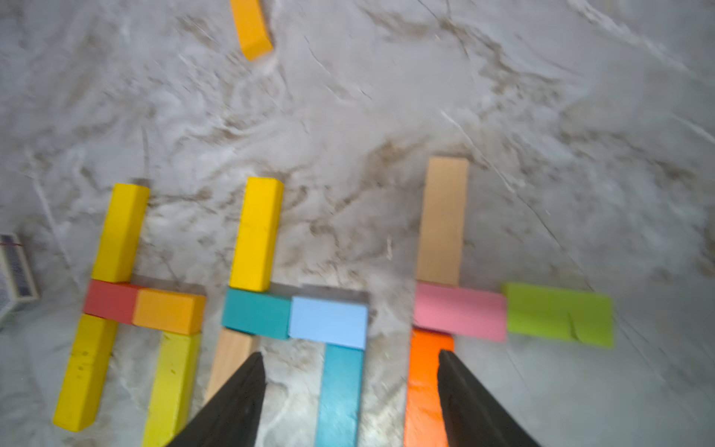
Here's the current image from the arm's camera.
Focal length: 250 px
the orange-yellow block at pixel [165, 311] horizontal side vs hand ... Left.
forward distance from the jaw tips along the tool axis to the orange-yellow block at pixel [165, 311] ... 100mm.
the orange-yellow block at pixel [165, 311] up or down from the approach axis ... Down.
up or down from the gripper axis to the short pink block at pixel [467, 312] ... Down.
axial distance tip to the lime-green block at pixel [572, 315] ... 58mm.
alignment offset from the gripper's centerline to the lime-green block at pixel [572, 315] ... Right by 140mm, down by 34mm.
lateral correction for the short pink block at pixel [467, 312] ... Right.
